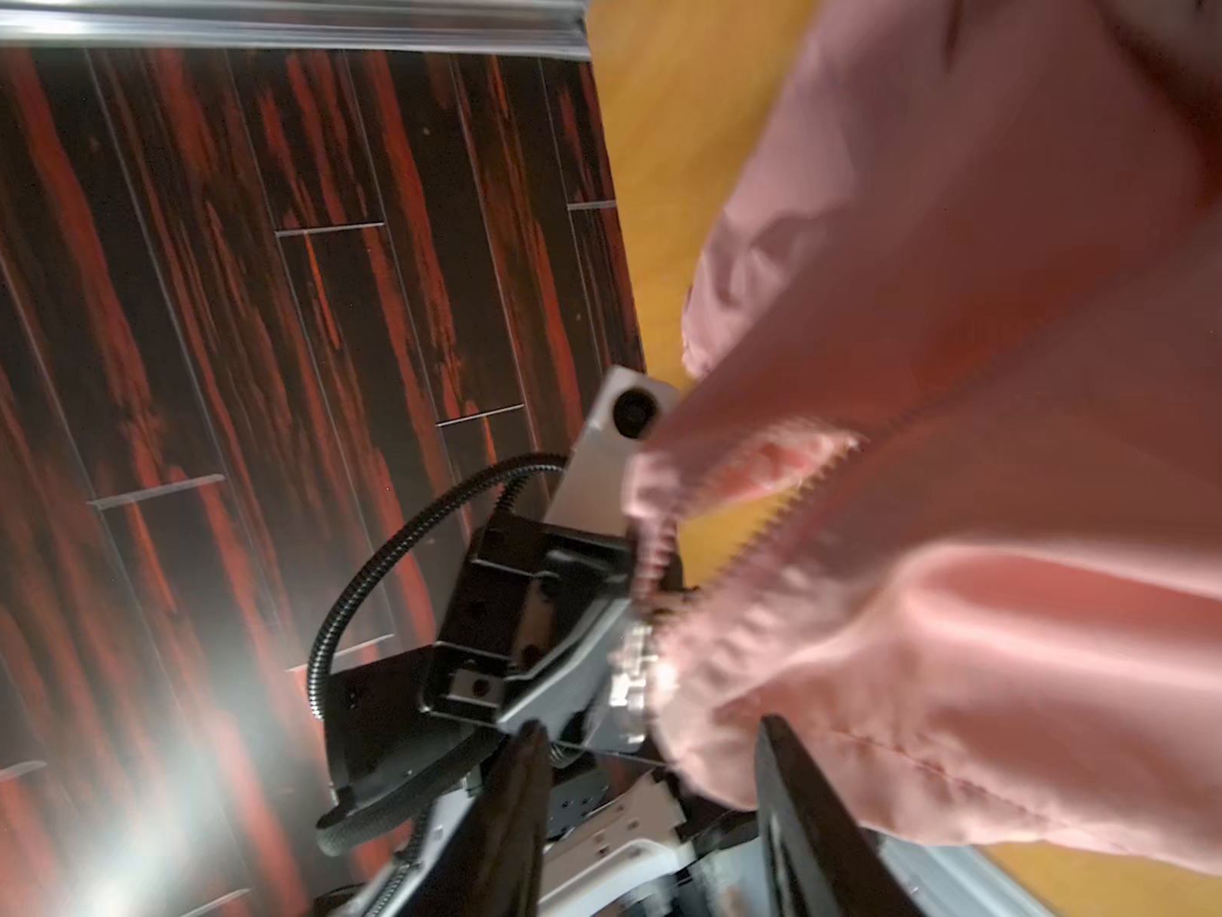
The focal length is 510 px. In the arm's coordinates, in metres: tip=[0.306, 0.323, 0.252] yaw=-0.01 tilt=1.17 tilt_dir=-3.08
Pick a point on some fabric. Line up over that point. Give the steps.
Fabric: pixel (1147, 685)
Going straight down, the gripper lands at: (639, 746)
Error right in the picture ~ 0.028 m
Error up in the picture ~ -0.014 m, ignoring height (the point only appears above the landing spot because of the viewpoint)
Picture right, in the arm's axes = (cos(yaw), sin(yaw)) = (cos(-0.01), sin(-0.01)) = (1.000, -0.010)
Picture up, in the arm's axes = (-sin(yaw), cos(yaw)) = (0.010, 1.000)
Move = error right * picture right + error up * picture up = 0.028 * (1.000, -0.010) + (-0.014) * (0.010, 1.000) = (0.028, -0.014) m
Target = tip + move = (0.306, 0.323) + (0.028, -0.014) = (0.334, 0.309) m
Distance to move = sqrt(0.028**2 + (-0.014)**2) = 0.031 m
Already lined up (within 0.02 m)? 0.031 >= 0.02, so no
